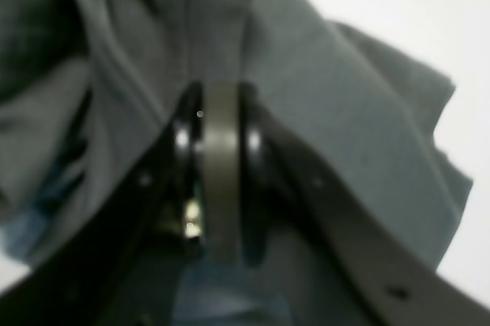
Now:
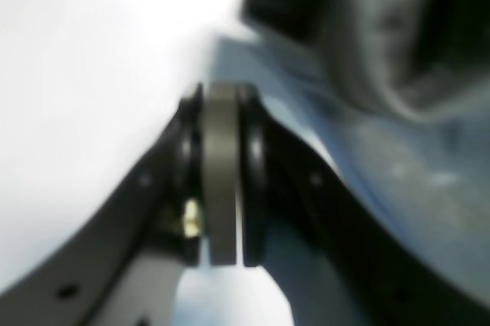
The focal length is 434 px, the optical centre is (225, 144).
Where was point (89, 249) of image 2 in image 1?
on the gripper
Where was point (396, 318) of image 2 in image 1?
on the gripper
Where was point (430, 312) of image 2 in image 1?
on the gripper
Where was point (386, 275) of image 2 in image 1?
on the gripper
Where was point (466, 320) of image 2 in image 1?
on the gripper
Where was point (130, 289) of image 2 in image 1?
on the gripper
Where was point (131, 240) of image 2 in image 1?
on the gripper
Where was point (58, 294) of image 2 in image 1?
on the gripper
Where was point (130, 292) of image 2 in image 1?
on the gripper
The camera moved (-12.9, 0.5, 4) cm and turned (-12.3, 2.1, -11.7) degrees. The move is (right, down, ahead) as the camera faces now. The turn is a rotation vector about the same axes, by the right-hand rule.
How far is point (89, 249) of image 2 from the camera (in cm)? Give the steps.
In image 1: it moves with the camera, so can't triangulate
Estimated depth: about 6.7 cm
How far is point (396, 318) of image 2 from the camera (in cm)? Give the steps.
In image 1: it moves with the camera, so can't triangulate
Estimated depth: about 5.4 cm
